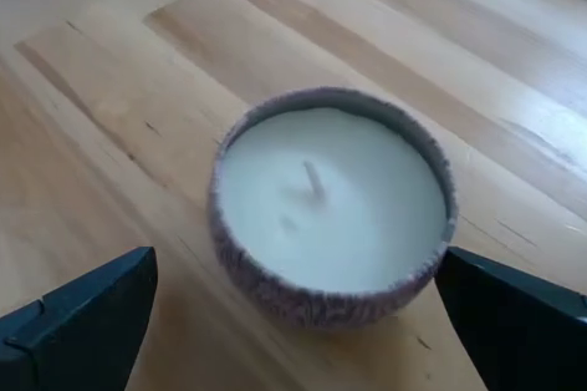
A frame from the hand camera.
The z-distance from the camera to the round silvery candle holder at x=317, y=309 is 9.0 cm.
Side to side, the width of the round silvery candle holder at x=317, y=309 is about 5.8 cm.
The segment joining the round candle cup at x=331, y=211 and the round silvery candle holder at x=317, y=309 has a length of 2.4 cm.
